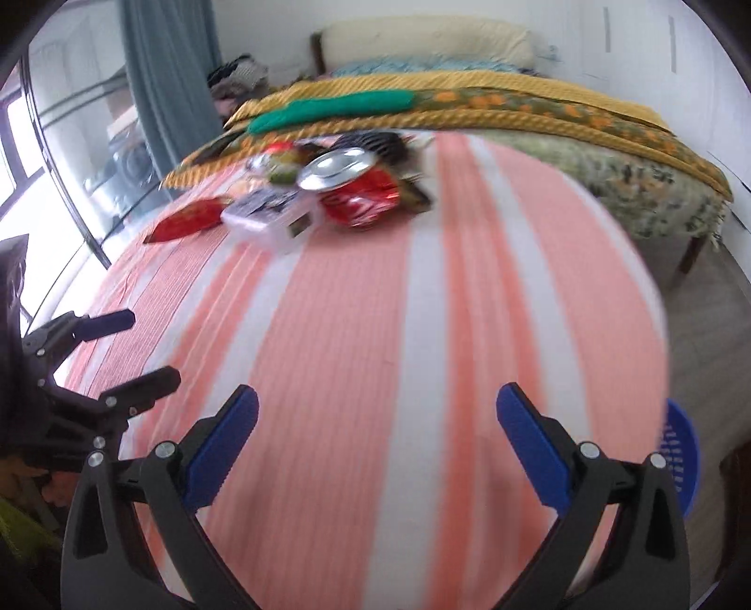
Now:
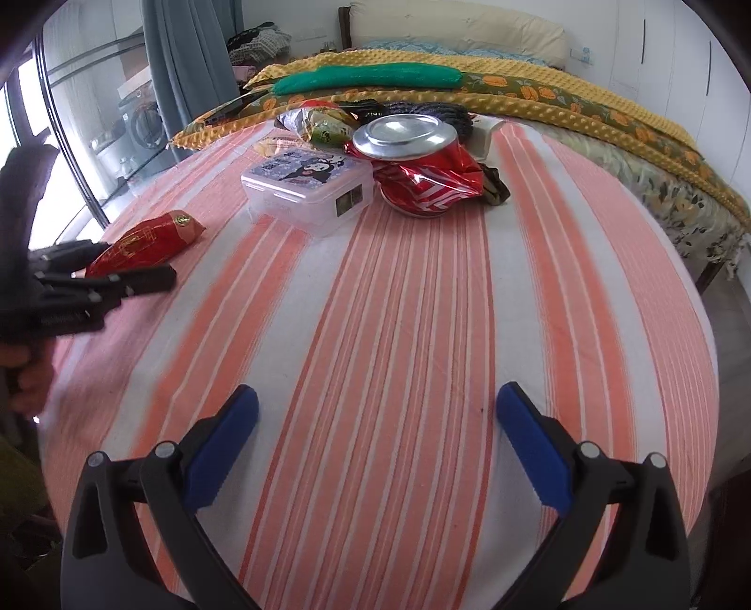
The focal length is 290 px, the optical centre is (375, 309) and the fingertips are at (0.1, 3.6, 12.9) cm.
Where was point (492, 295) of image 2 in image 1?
[407, 292]
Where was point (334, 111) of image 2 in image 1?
[288, 153]
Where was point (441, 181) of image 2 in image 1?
[367, 200]
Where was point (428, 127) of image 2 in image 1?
[353, 159]
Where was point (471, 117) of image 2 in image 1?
[408, 138]
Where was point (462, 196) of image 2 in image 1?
[383, 210]
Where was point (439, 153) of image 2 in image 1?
[359, 179]
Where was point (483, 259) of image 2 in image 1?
[403, 261]
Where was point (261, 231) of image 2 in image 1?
[239, 256]
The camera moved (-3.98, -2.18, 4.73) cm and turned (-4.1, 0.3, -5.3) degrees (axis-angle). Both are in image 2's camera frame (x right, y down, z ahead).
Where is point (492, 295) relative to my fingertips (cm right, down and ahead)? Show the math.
In image 1: (407, 292)
Lens distortion: too large to triangulate
Estimated depth ≈ 14.5 cm
Right of the camera ≈ 6.2 cm
Down from the camera ≈ -0.8 cm
Offset = (right, down, depth) − fingertips = (6.2, -0.8, 14.5) − (0.1, 3.6, 12.9) = (6.1, -4.4, 1.6) cm
If I closed now, would that point be between the fingertips? no
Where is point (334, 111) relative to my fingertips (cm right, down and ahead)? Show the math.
In image 1: (288, 153)
Lens distortion: too large to triangulate
Estimated depth ≈ 18.5 cm
Right of the camera ≈ -3.2 cm
Down from the camera ≈ -15.4 cm
Offset = (right, down, depth) − fingertips = (-3.2, -15.4, 18.5) − (0.1, 3.6, 12.9) = (-3.3, -19.0, 5.6) cm
If I closed now, would that point be between the fingertips? no
